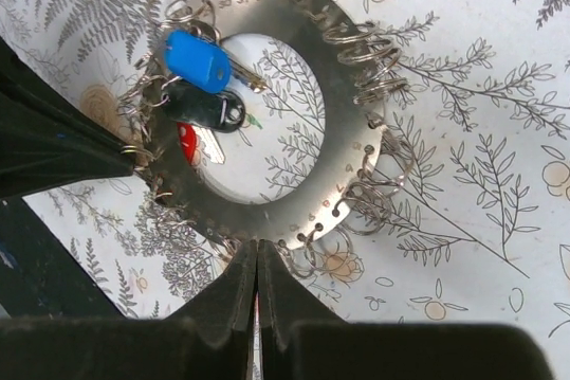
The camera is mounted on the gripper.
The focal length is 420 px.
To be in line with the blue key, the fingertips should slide 32mm left.
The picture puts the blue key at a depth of 200mm.
